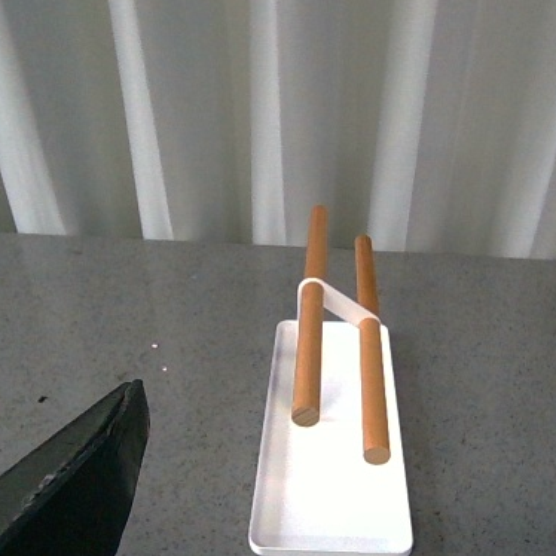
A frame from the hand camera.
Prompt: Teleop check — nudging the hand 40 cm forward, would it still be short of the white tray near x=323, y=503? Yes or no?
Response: no

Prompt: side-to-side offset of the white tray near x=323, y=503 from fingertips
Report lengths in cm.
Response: 1 cm to the left

